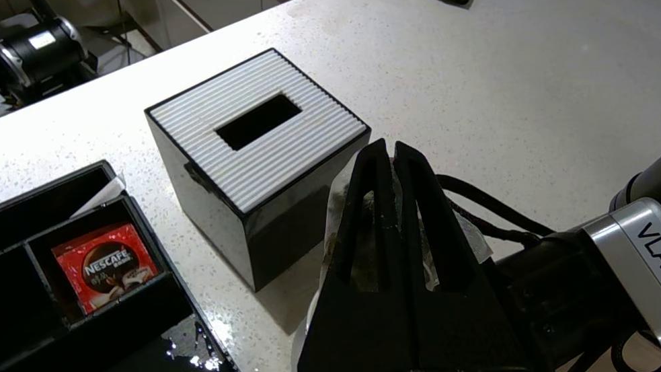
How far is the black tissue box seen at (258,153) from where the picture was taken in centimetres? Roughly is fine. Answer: The estimated depth of the black tissue box seen at (258,153) from the camera is 34 centimeters.
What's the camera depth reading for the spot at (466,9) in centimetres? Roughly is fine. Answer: Seen from the camera, the spot at (466,9) lies at a depth of 73 centimeters.
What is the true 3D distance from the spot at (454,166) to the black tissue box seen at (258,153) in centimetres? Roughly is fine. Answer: The spot at (454,166) and the black tissue box seen at (258,153) are 29 centimeters apart.
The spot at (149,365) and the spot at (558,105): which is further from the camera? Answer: Checking the spot at (149,365) against the spot at (558,105), the farther from the camera turns out to be the spot at (558,105).
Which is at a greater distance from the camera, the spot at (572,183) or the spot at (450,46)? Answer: When the spot at (572,183) and the spot at (450,46) are compared by camera distance, the farther is the spot at (450,46).
